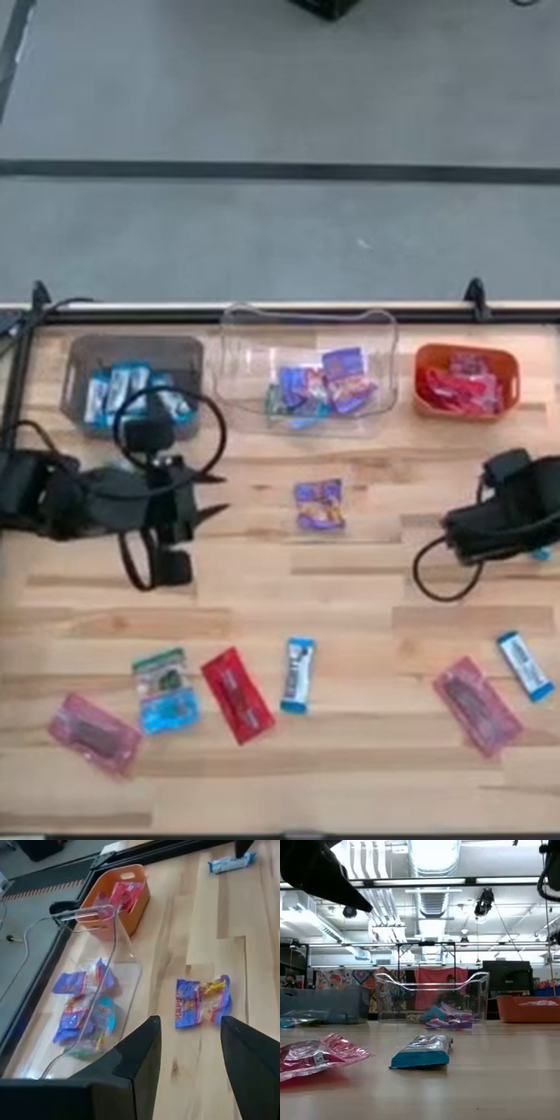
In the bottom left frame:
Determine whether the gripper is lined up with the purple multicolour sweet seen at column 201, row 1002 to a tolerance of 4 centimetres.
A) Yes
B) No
B)
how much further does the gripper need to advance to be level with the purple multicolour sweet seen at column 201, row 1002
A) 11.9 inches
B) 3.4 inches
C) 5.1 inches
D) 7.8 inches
D)
